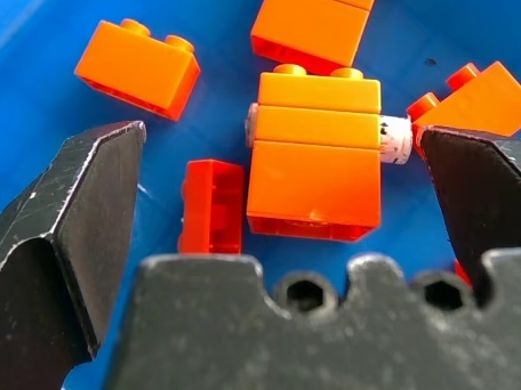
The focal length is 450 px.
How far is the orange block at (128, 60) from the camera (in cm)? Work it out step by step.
Real span ~ 3.2 cm
Edges: (89, 44), (193, 86)
Span in the image = sqrt((193 - 89)**2 + (86 - 44)**2) = 112 px
Distance = focal length * real span / span in the image = 450 * 3.2 / 112 = 12.9 cm
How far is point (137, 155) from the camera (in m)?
0.103
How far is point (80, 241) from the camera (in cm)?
6.6
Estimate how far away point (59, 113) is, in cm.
14.2
